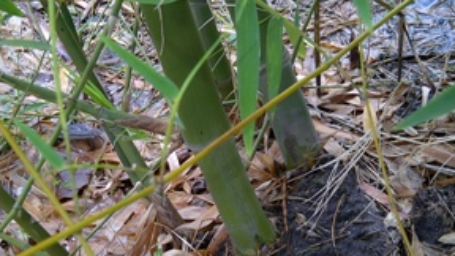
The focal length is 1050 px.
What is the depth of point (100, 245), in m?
1.420
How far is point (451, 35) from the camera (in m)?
1.588
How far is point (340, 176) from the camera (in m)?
1.311
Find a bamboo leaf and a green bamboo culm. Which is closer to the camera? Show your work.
Bamboo leaf: at (247, 64), depth ≈ 84.9 cm
Green bamboo culm: at (209, 125), depth ≈ 110.0 cm
Comparison: 84.9 < 110.0
Closer: bamboo leaf
